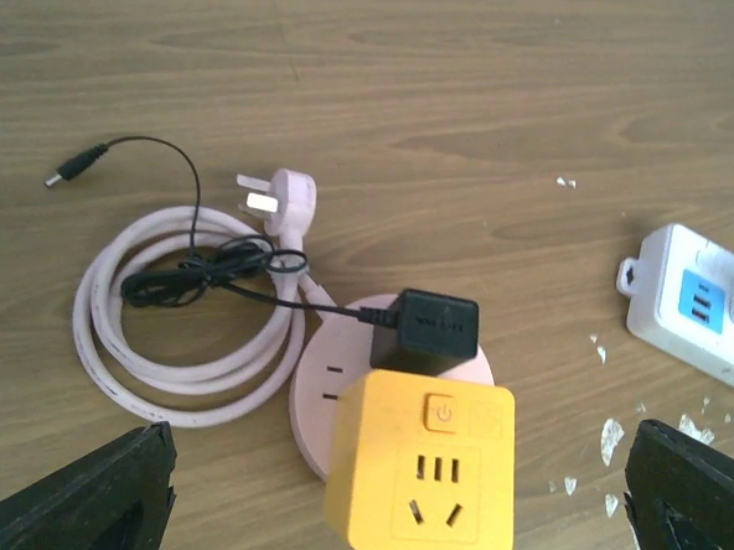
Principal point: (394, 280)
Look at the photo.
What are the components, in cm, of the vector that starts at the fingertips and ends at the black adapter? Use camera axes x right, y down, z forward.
[1.5, -1.1, 10.0]
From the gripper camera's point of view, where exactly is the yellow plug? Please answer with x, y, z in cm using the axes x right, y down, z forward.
[1.0, 6.2, 16.8]
